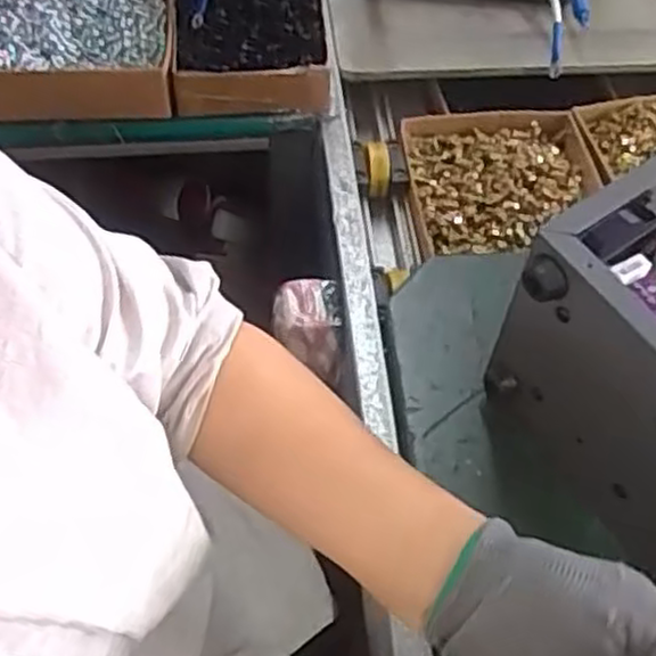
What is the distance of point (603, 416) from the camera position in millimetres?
466

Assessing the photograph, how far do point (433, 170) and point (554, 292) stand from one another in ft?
1.054

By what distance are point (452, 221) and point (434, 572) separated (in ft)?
1.256

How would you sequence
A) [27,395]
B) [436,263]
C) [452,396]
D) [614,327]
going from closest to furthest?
1. [27,395]
2. [614,327]
3. [452,396]
4. [436,263]

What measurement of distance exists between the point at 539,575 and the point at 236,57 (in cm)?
51.0

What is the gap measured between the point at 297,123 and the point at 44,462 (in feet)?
1.505

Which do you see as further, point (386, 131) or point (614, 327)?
point (386, 131)

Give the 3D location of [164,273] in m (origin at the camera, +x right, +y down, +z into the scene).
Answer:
(-0.086, -0.028, 0.433)

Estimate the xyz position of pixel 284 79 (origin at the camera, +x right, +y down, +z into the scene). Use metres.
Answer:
(-0.036, -0.203, 0.674)

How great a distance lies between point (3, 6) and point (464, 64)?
406mm

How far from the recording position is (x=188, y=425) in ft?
1.412

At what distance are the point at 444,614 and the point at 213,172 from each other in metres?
0.880

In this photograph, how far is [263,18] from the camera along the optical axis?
28.39 inches

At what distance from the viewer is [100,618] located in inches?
13.22

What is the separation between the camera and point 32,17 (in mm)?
703

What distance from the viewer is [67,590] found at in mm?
320

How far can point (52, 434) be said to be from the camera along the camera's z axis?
1.053 ft

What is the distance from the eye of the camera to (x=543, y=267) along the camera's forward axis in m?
0.441

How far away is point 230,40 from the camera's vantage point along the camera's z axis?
70.7cm

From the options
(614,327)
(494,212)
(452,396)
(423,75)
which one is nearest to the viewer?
(614,327)

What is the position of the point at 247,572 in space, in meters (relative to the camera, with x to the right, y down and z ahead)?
(-0.059, 0.178, 0.604)

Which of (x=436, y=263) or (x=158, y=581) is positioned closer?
(x=158, y=581)
